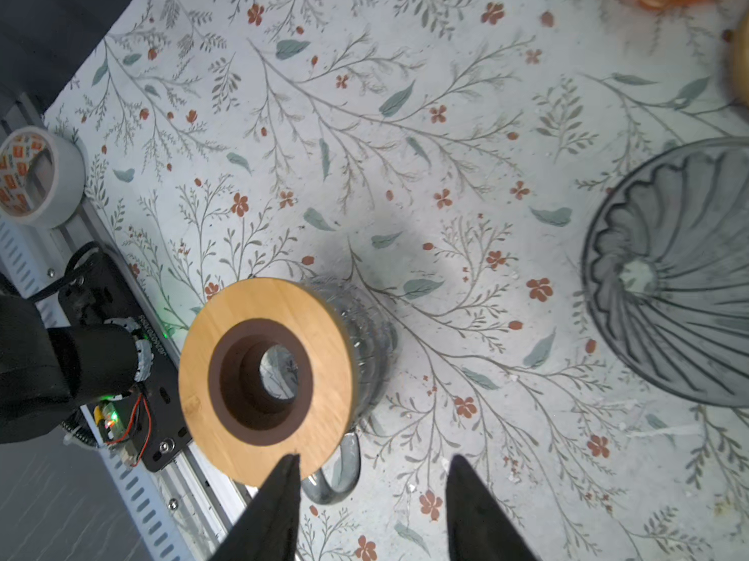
Does the gripper's current heading pass within 2 in of the wooden-collared carafe at (x=325, y=347)?

yep

Are the gripper's fingertips right or left of the grey dripper at (x=735, y=278) from this viewpoint?

left

Would the fingertips stop short of being level with the grey dripper at (x=735, y=278) if the gripper moved 2.5 in the way it points?

yep

